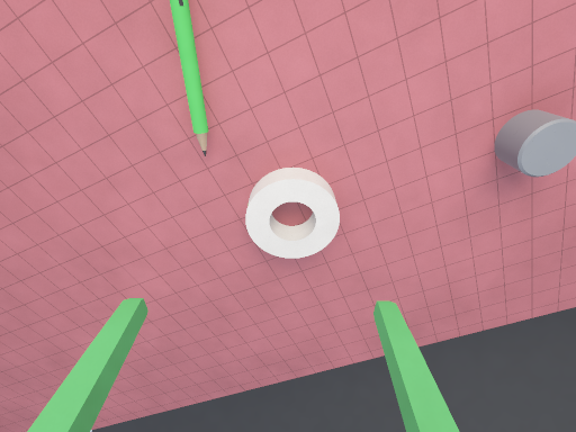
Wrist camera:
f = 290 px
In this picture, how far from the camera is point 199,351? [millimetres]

307 mm

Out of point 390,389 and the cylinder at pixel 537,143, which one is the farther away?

point 390,389

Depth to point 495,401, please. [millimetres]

482 mm

